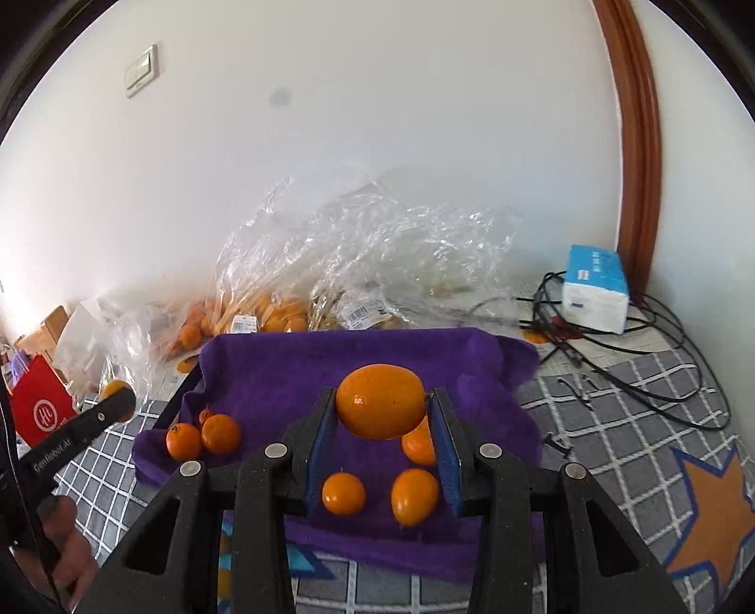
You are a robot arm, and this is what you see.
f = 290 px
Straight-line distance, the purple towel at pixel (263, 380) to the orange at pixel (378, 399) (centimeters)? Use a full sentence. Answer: The vector from the purple towel at pixel (263, 380) to the orange at pixel (378, 399) has a length of 25.3 cm.
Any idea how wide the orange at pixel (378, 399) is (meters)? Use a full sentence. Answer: Width-wise, the orange at pixel (378, 399) comes in at 0.034 m.
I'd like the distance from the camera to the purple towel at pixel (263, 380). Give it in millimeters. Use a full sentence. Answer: The camera is separated from the purple towel at pixel (263, 380) by 312 mm.
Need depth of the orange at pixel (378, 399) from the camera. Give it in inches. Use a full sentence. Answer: Seen from the camera, the orange at pixel (378, 399) lies at a depth of 4.1 in.
